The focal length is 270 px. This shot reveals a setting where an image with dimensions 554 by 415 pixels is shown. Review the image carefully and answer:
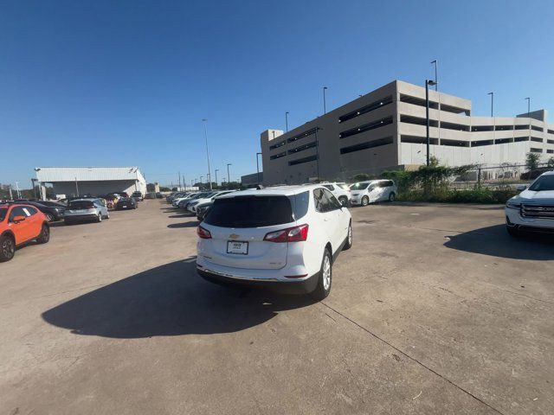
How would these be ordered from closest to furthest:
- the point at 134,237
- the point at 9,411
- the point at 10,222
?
the point at 9,411 → the point at 10,222 → the point at 134,237

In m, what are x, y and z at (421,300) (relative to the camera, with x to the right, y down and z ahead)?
(2.07, 1.34, 3.84)

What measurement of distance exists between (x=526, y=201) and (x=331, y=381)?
6824mm

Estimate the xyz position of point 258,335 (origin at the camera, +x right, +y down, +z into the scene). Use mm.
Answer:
(-220, 1521, 3164)

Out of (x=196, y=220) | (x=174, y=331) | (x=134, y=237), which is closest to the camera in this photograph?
(x=174, y=331)

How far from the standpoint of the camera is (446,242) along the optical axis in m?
7.00

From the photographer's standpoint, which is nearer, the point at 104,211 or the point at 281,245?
the point at 281,245

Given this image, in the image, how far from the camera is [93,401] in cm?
229

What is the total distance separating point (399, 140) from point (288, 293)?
1816 inches

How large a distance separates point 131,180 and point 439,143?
2666 inches

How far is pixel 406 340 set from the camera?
2.93 m

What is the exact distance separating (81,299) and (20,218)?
230 inches

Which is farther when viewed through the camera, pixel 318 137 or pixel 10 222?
pixel 318 137

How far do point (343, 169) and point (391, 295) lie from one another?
167 feet

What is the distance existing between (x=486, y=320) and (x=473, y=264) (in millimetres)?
2365

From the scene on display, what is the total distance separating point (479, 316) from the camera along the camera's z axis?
3324 millimetres

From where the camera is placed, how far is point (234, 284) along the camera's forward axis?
3609 mm

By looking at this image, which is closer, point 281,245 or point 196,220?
point 281,245

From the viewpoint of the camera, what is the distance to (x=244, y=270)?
3514mm

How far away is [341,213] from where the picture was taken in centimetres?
564

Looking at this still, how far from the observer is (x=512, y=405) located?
205 centimetres

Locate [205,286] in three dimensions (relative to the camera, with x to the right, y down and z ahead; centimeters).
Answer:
(-127, 140, 474)

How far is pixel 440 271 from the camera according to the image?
194 inches
